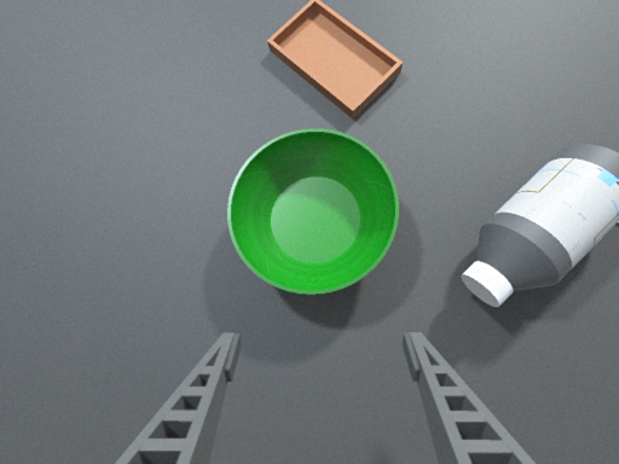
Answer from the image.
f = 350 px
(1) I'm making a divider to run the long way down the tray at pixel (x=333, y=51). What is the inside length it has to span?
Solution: 10.1 cm.
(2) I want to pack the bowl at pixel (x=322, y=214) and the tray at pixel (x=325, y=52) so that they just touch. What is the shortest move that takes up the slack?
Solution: 4.5 cm.
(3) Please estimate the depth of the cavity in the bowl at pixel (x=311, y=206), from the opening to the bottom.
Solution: 3.4 cm.
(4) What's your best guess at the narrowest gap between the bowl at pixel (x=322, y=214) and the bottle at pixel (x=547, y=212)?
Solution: 5.5 cm.
